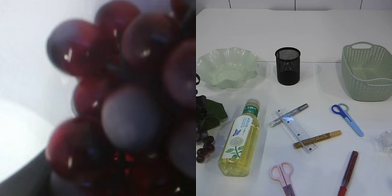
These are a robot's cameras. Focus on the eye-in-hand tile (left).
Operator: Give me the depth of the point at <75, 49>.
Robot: Around 8.4cm
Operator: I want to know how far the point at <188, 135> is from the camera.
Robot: Around 6.7cm
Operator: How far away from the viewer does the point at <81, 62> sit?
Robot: Around 8.5cm
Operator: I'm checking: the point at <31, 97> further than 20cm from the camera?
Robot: No
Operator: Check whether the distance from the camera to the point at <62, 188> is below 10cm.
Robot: Yes
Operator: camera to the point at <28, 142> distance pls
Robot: Around 14.4cm
